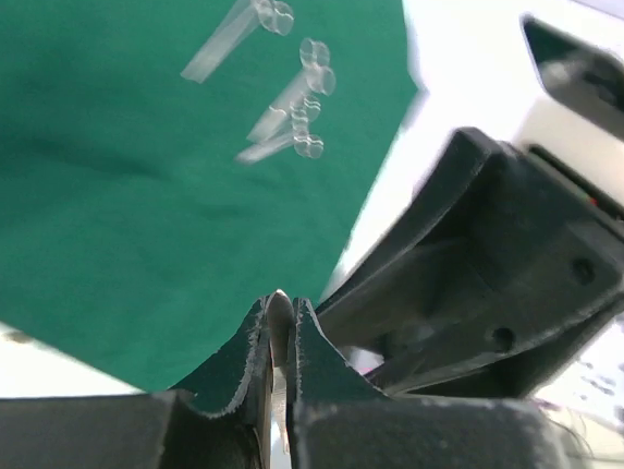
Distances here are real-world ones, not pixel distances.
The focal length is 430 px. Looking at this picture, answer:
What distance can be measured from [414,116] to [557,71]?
569mm

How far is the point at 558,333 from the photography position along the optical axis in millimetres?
134

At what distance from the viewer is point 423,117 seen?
731mm

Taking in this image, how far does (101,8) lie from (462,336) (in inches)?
9.76

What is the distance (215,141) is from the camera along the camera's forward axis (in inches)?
12.87

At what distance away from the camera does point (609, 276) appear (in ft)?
0.40

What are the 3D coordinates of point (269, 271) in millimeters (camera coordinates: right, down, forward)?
(-42, 36, 425)

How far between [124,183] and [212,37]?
0.411ft

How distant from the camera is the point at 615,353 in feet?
1.36

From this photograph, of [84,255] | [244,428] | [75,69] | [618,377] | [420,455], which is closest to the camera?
[420,455]

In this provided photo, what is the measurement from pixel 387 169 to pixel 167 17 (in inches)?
16.79

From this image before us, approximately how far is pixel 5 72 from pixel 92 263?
0.11m

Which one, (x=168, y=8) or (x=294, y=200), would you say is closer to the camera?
(x=168, y=8)

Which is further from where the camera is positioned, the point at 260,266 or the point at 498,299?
the point at 260,266

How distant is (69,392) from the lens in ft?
0.87

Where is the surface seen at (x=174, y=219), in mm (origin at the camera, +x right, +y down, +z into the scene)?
(-100, -11, 307)

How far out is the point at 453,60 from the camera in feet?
2.18

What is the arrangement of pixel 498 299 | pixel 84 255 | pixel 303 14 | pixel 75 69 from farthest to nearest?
pixel 303 14 > pixel 84 255 > pixel 75 69 > pixel 498 299

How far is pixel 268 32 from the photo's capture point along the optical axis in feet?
1.16

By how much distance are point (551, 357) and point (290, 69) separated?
325 millimetres

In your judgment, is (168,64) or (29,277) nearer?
(29,277)

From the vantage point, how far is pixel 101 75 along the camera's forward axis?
239mm

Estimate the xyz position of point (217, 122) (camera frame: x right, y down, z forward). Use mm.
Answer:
(-73, -86, 324)
